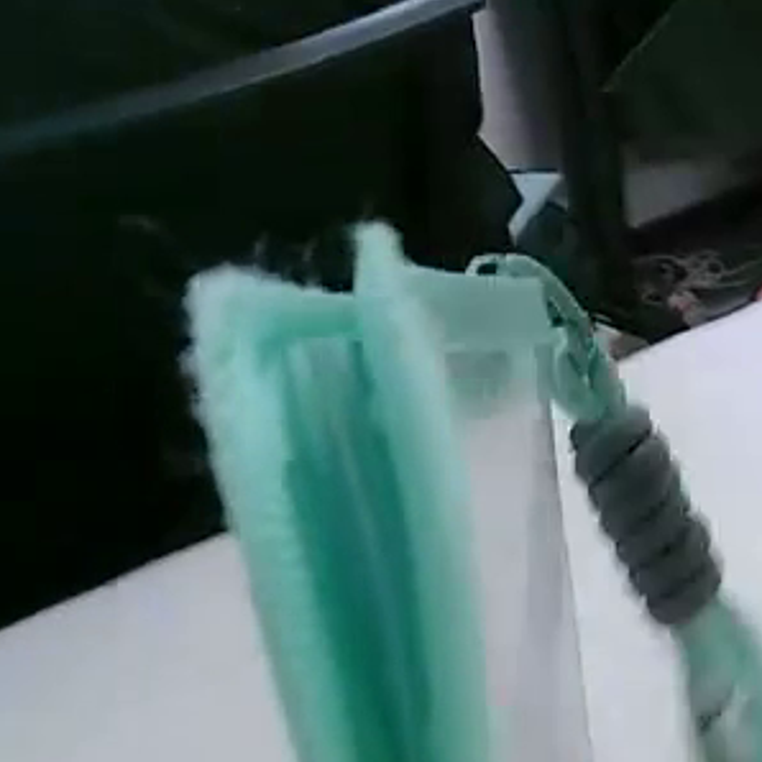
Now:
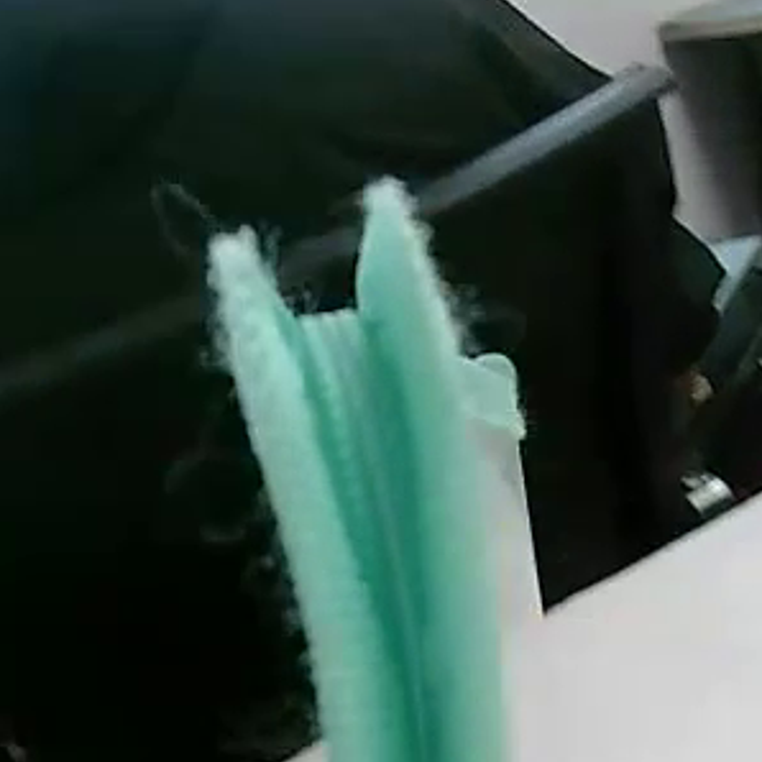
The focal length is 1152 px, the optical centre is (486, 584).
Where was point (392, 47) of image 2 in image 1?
out of view
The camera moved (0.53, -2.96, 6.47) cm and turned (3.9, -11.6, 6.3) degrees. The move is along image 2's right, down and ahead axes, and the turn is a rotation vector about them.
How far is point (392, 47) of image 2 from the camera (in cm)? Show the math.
Same point in image 1: out of view, so can't triangulate
Estimated depth ~ 66.5 cm
